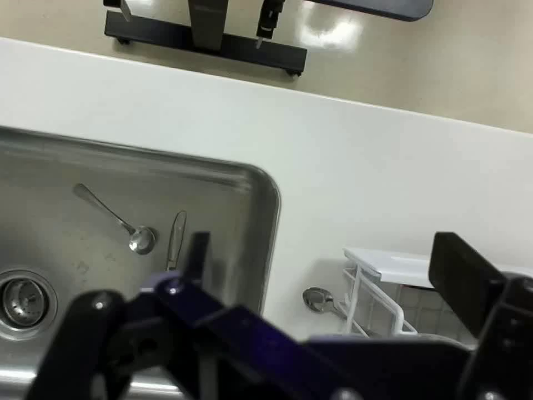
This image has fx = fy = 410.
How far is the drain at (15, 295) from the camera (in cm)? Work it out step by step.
True span ≈ 11.6 cm
Opposite edges: (6, 272), (32, 337)
Span in pixels = √((32 − 6)² + (337 − 272)²) = 70 px
Depth = focal length × true span ÷ span in pixels = 410 × 11.6 ÷ 70 = 67.9 cm
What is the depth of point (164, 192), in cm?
65.4
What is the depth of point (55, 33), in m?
1.289
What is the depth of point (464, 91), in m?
1.525
